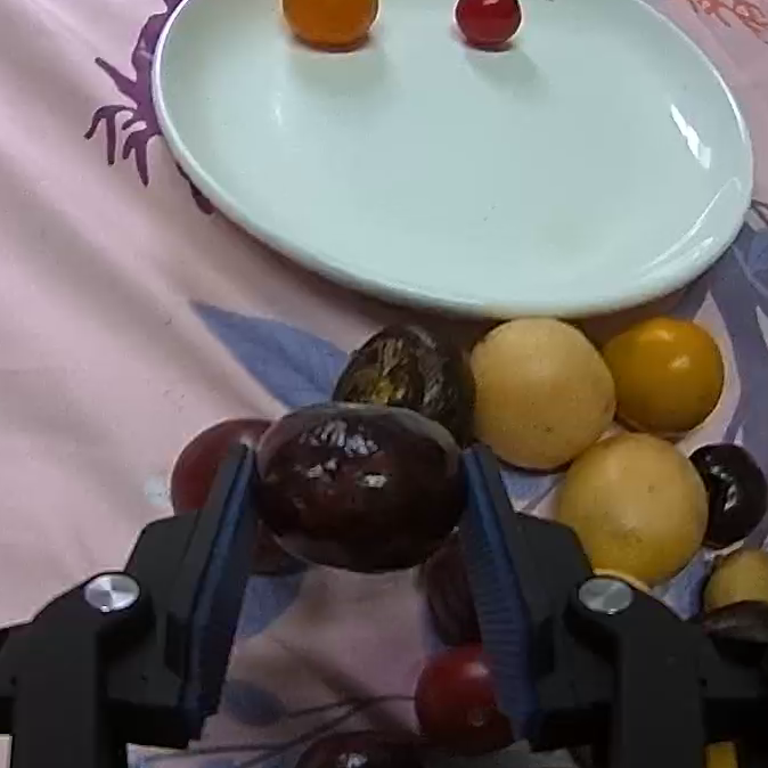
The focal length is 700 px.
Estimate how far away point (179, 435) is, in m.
0.203
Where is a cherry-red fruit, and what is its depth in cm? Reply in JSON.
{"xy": [484, 9], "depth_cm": 31.3}
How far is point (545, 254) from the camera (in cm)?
25.1
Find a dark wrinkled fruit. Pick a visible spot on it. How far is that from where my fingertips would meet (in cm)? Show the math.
Where the fingertips would meet: at (353, 465), depth: about 13.1 cm
Dark wrinkled fruit: at (358, 488), depth: about 9.9 cm
Forward = object depth - fingertip depth = 9.9 - 13.1 = -3.2 cm
Right of the fingertips: about 0.1 cm
Down from the fingertips: about -0.5 cm
Total distance = sqrt(forward^2 + right^2 + down^2) = sqrt((-3.2)^2 + 0.1^2 + (-0.5)^2) = 3.2 cm
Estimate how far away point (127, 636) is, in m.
0.072
